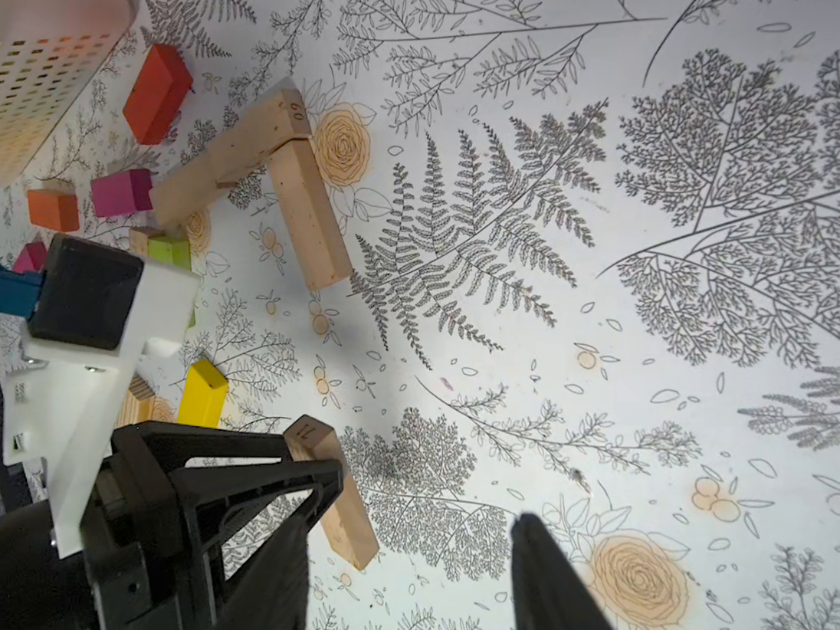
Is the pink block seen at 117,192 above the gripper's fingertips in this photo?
yes
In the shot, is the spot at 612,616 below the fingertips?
yes
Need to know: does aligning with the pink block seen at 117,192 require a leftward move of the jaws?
yes
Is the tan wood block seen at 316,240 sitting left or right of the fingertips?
left
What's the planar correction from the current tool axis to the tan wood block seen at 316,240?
left 49 mm, down 32 mm
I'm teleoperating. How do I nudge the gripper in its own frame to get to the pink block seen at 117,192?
left 218 mm, down 48 mm, forward 301 mm
